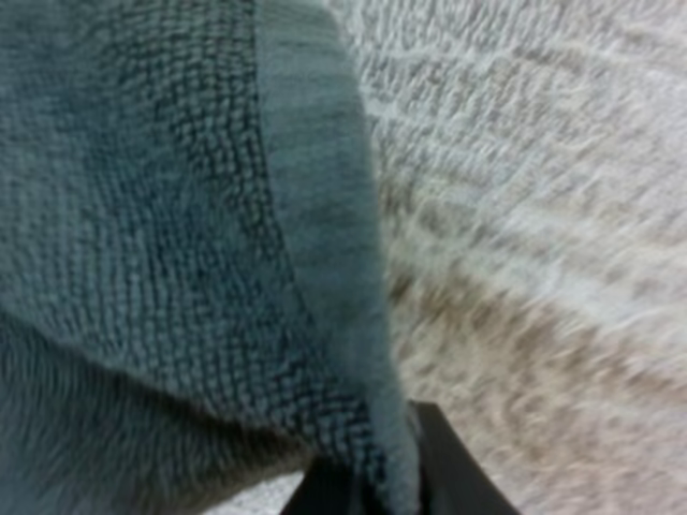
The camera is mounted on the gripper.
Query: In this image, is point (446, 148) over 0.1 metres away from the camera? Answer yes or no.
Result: Yes.
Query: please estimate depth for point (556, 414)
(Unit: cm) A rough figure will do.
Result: Approximately 16 centimetres.
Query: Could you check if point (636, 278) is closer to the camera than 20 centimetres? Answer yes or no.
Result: Yes.
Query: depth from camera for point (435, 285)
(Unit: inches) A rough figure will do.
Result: 6 inches, roughly.
